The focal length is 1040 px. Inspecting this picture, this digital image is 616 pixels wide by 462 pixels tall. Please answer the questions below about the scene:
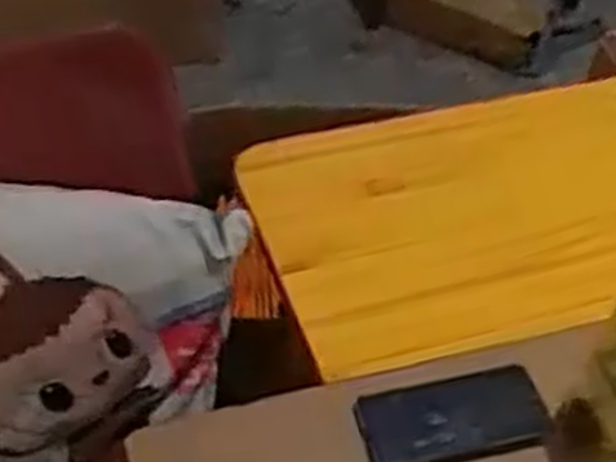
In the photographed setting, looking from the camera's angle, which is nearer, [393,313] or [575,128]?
[393,313]

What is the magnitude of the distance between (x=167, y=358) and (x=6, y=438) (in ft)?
0.581

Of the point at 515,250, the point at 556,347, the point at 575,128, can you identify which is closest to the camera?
the point at 556,347

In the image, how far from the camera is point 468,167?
45.17 inches

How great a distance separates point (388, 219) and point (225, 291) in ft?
0.649

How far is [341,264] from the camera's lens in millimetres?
1067

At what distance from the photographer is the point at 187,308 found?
3.518 feet

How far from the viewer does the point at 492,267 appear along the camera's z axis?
1.079m

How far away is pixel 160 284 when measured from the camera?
41.34 inches

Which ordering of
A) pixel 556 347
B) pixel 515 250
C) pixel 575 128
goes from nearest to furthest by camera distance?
pixel 556 347 < pixel 515 250 < pixel 575 128

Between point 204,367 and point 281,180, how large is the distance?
8.66 inches

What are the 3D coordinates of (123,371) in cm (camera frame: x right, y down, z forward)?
(-18.9, 14.5, 107.4)

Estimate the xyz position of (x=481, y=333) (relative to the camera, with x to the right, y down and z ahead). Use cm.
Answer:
(17.0, 10.0, 102.3)

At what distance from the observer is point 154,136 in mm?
1611

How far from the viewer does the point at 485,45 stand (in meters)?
2.395

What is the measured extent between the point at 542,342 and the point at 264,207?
33.5cm

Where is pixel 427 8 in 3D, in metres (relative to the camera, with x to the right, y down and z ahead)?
(0.279, -0.520, 2.402)

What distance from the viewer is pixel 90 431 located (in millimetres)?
1094

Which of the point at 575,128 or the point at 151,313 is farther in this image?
the point at 575,128

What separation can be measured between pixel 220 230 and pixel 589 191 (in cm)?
40.9

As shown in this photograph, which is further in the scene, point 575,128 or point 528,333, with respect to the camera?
point 575,128

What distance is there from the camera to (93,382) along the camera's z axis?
106.1cm

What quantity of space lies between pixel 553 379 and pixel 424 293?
163mm
